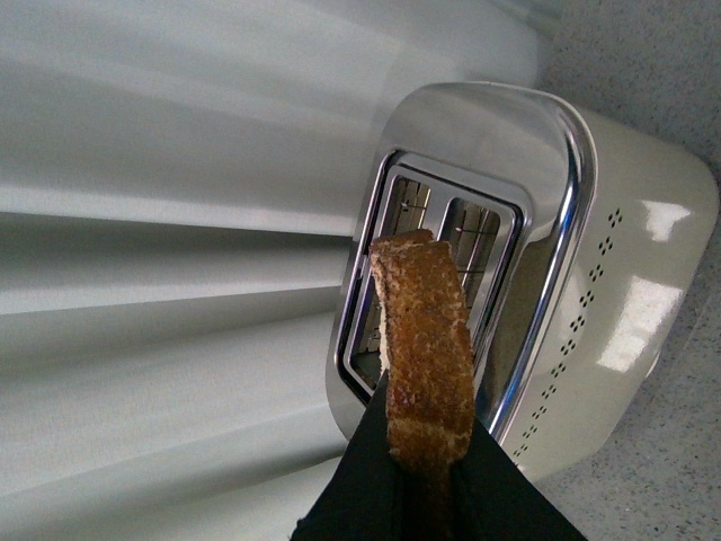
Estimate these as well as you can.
I need the depth offset of the surface at (336, 177) relative to the surface at (475, 353), please.
Answer:
Roughly 16.0 cm
The surface at (158, 451) — depth?
Answer:
Roughly 36.1 cm
How far back from the lens is the surface at (51, 425)?
Answer:
Roughly 29.6 cm
Is the surface at (206, 192) in excess of 10 cm from the lens? (yes/no)
Answer:
Yes
How far off is the surface at (685, 417) from whoever took this picture?
Answer:
Roughly 30.8 cm
